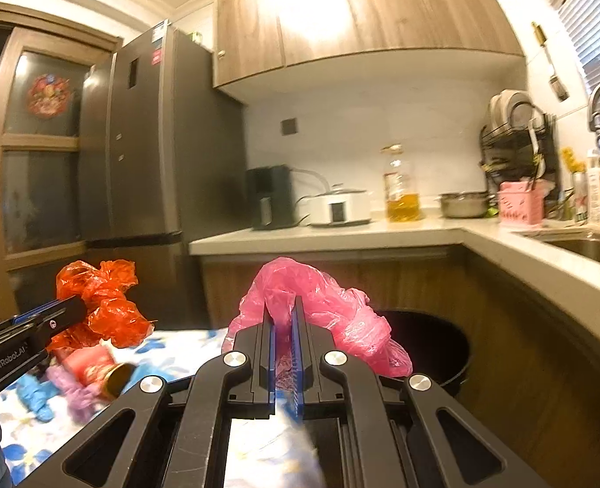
[request] From where this photo was taken, how far away is the surface at <134, 320>? A rough figure will do.
[reply] It's 144 mm away.
[request] Report the point-to-point distance between the surface at <487, 186> and the surface at <94, 154>. A rough figure will do.
[reply] Looks like 1989 mm.
[request] From where the camera sits, does the surface at <254, 337> lie nearer than the surface at <94, 154>?
[reply] yes
[request] please estimate depth for the surface at <381, 143>
A rough figure will do.
[reply] Estimated at 1286 mm.
[request] Judging from the image, how far is the surface at <381, 143> from the surface at <254, 337>? A rough figure will do.
[reply] Estimated: 1385 mm.
